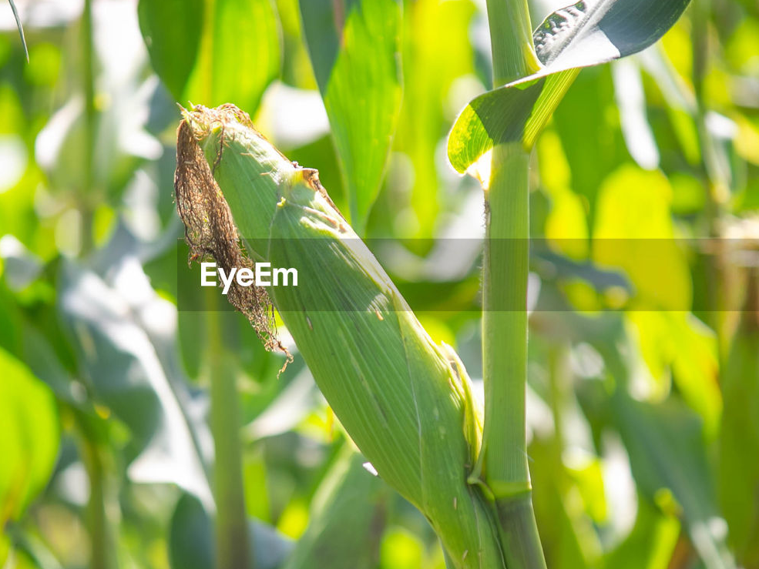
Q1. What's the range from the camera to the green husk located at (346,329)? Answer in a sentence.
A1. The distance between the lens and the green husk located at (346,329) is 56.9 centimeters.

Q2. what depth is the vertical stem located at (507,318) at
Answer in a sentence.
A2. The vertical stem located at (507,318) has a depth from the camera of 56.3 centimeters.

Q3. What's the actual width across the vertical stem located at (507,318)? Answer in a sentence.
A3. Side to side, the width of the vertical stem located at (507,318) is about 1.9 centimeters.

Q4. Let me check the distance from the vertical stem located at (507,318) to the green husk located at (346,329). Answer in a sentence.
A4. Measured point to point, the vertical stem located at (507,318) and the green husk located at (346,329) are 7.5 centimeters apart.

